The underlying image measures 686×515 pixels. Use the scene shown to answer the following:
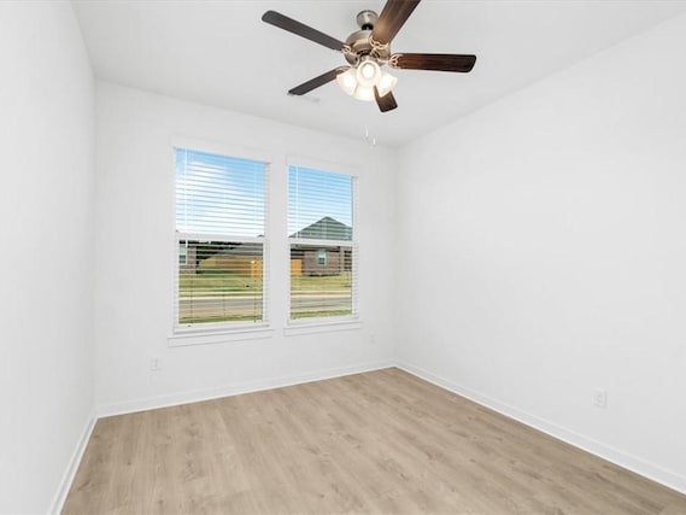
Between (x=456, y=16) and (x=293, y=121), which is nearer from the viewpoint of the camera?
(x=456, y=16)

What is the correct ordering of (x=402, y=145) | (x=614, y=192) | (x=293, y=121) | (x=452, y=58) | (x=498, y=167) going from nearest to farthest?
(x=452, y=58), (x=614, y=192), (x=498, y=167), (x=293, y=121), (x=402, y=145)

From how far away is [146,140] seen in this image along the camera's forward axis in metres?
3.35

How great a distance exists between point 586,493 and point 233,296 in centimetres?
323

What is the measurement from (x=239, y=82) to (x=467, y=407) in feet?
11.6

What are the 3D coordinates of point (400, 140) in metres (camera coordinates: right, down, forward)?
(0.73, -1.45, 4.45)

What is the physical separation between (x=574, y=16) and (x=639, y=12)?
1.21ft

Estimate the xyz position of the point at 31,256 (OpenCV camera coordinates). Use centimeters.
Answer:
(-130, -1, 158)

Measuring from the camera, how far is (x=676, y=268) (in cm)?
211

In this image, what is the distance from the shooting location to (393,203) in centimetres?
473

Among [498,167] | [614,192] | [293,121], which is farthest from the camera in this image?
[293,121]

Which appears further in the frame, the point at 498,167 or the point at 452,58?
the point at 498,167

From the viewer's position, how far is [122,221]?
326 cm

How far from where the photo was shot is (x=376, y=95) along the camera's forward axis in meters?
2.36

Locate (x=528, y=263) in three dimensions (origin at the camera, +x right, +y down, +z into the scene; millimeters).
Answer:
(1588, 51, 3004)

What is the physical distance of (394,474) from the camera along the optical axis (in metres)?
2.26

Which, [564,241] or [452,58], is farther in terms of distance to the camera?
[564,241]

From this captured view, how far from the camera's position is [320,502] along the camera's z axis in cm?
201

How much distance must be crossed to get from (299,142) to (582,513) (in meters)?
3.88

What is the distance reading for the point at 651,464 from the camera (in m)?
2.19

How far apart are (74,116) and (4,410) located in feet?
6.00

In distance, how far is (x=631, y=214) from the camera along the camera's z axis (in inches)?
91.6

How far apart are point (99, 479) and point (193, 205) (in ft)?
7.47
